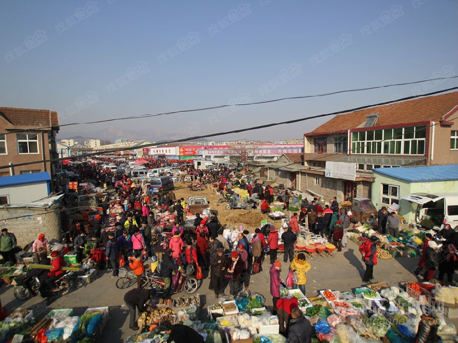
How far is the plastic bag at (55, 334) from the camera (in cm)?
537.5
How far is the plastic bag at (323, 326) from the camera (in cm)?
551.6
